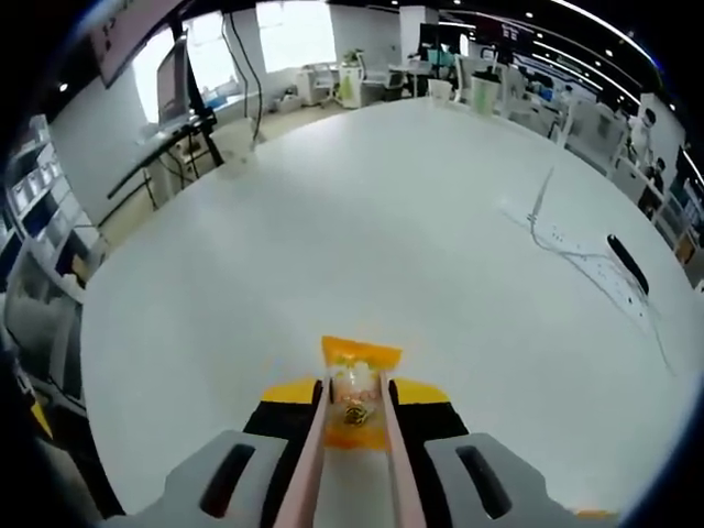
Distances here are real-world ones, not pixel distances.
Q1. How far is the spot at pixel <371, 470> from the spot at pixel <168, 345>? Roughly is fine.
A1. 197 millimeters.

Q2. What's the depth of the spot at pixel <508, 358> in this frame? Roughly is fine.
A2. 136 millimeters.

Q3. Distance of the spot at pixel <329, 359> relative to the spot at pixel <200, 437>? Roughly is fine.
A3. 123 millimeters.

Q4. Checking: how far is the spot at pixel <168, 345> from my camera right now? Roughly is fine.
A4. 156 millimeters.

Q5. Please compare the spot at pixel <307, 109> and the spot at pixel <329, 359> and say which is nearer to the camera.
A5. The spot at pixel <329, 359>.

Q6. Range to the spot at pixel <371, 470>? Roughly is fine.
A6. 103 millimeters.

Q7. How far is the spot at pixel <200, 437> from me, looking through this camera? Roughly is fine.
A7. 111 millimeters.

